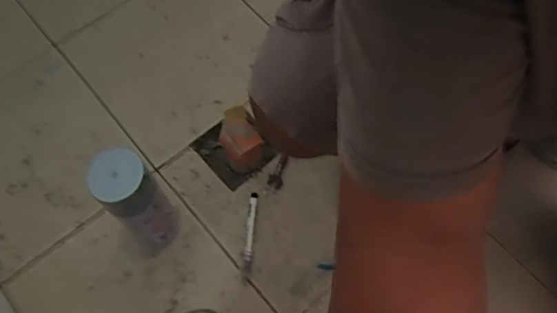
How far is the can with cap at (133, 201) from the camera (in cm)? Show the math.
Edge pixels: (96, 155), (175, 238)
True size ~ 14.5 cm
Size in pixels = sqrt((175 - 96)**2 + (238 - 155)**2) = 115 px
Focal length ~ 500 px
Depth = focal length * true size / size in pixels = 500 * 14.5 / 115 = 63.0 cm
